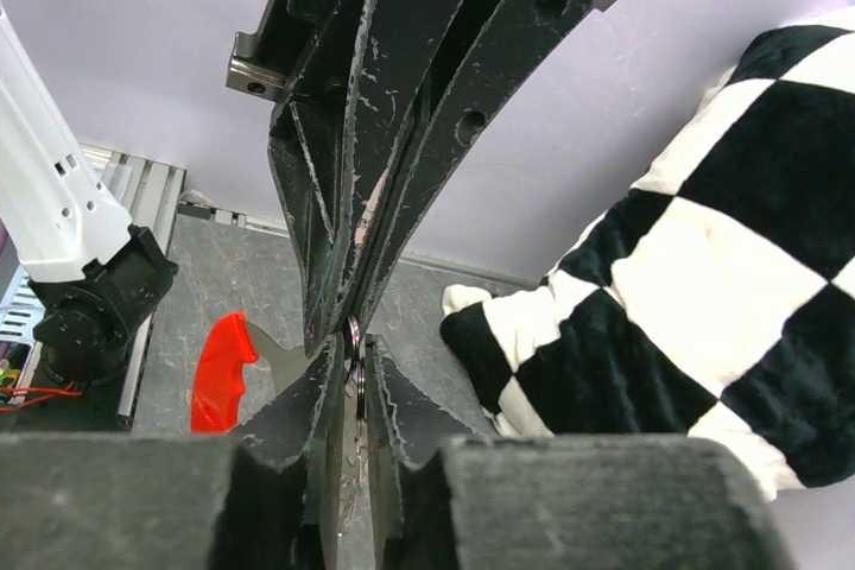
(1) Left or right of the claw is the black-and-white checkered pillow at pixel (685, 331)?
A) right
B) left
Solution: A)
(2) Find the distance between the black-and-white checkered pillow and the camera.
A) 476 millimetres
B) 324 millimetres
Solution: A)
